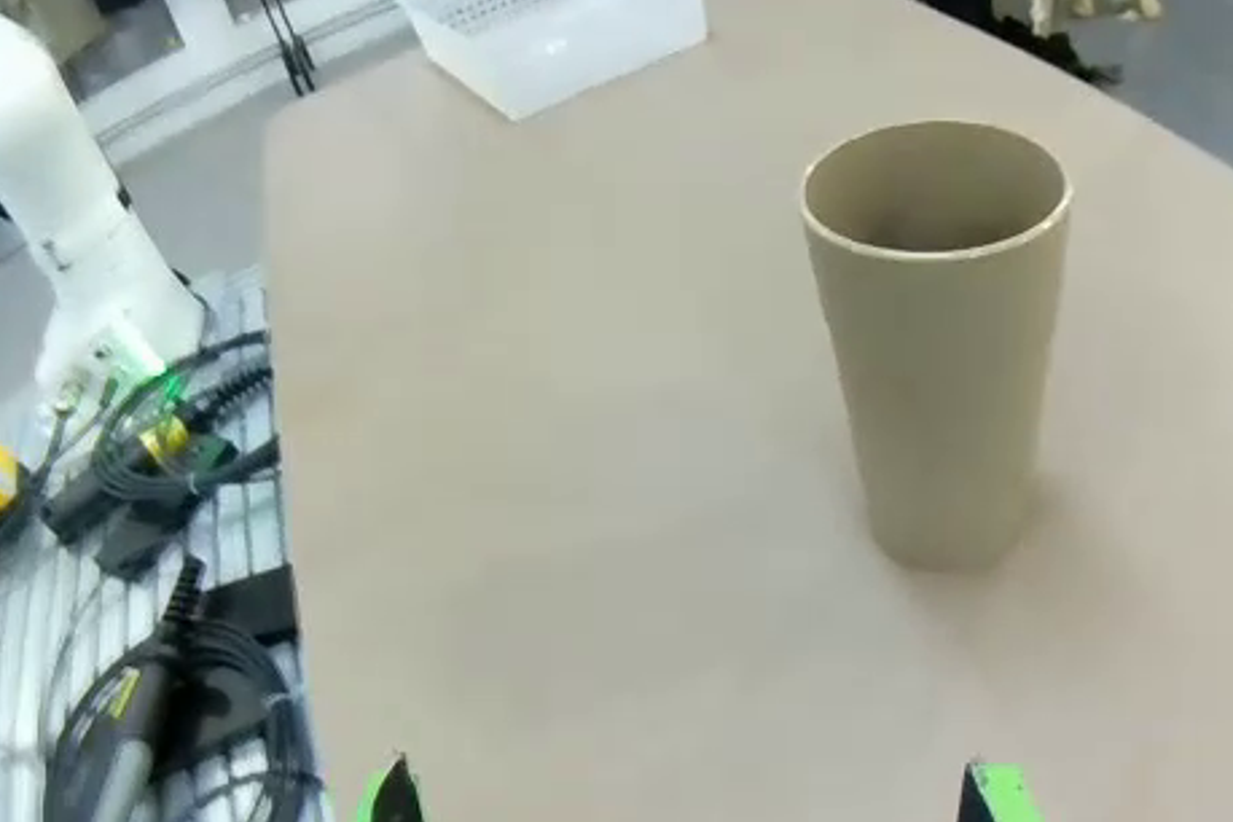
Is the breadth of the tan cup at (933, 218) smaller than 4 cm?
no
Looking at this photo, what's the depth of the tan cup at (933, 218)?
around 13.1 in
